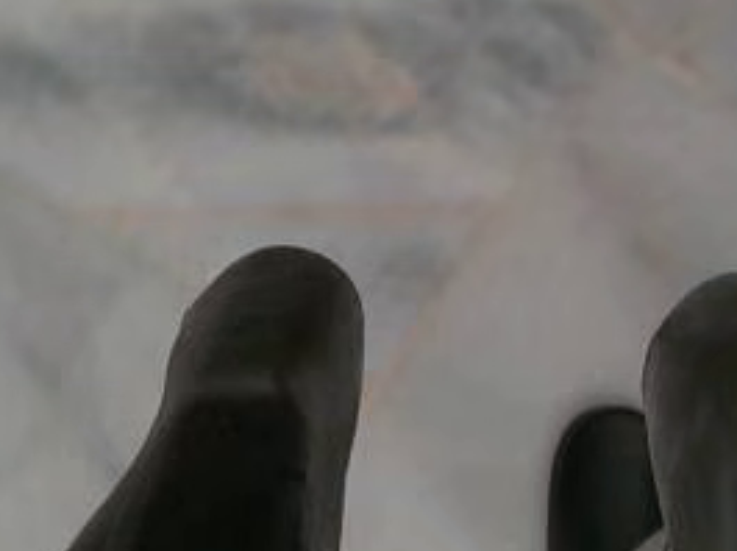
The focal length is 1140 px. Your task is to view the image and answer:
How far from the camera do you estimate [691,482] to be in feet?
0.298

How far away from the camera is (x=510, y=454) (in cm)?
65.0

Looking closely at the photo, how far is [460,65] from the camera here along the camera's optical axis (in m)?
0.649

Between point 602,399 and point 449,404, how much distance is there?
8.7 cm

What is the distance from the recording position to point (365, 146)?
656 mm

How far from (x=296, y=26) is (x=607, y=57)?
0.179 meters

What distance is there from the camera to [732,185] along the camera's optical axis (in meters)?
0.634

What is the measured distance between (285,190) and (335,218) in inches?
1.31

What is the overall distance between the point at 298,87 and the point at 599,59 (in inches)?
6.78

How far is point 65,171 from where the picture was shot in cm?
67.7

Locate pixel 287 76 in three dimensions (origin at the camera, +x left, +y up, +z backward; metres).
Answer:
(0.046, 0.114, -0.660)

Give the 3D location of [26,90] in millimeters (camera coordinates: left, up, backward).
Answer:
(200, 108, -678)

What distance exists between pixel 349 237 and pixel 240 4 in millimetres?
149

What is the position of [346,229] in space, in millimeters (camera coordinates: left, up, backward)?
(12, 26, -658)

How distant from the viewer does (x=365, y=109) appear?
65.5 cm

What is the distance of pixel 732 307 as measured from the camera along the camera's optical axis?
0.094 meters

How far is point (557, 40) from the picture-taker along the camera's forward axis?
64.2 centimetres

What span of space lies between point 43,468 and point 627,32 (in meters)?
0.425
